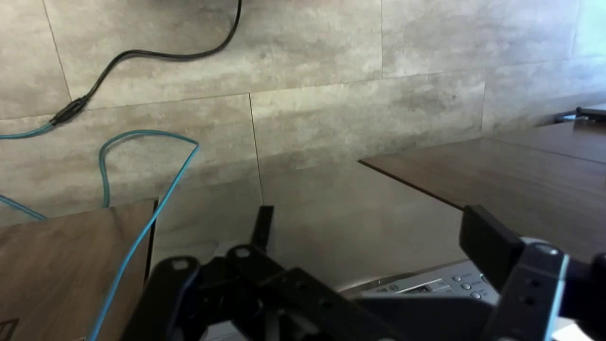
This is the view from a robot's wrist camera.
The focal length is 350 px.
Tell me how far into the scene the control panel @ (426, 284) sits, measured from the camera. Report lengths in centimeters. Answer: 44.7 centimeters.
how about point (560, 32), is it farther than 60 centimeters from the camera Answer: Yes.
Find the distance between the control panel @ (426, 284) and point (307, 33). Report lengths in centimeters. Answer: 79.8 centimeters.
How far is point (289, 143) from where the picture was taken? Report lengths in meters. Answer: 1.068 meters.
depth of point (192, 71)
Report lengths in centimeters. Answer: 95.5 centimeters.
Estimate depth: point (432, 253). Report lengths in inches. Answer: 20.7 inches.
